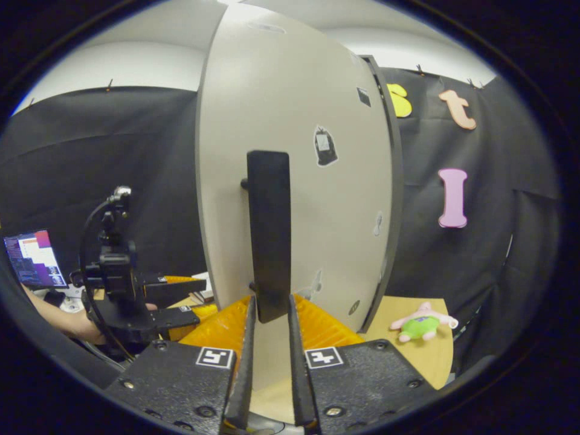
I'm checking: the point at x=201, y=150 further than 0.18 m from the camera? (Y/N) N
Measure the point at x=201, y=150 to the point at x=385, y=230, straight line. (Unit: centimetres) 34.6 cm
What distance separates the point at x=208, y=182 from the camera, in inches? 4.7 in
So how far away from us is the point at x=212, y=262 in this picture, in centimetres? 12.6 cm
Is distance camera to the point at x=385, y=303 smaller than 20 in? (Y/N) N
